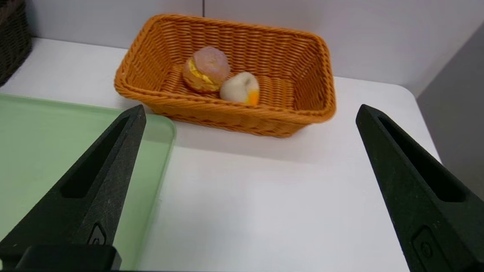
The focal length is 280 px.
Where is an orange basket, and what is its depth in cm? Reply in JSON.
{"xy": [228, 113], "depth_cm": 34.8}
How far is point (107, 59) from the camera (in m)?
0.523
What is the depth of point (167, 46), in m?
0.484
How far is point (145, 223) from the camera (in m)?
0.334
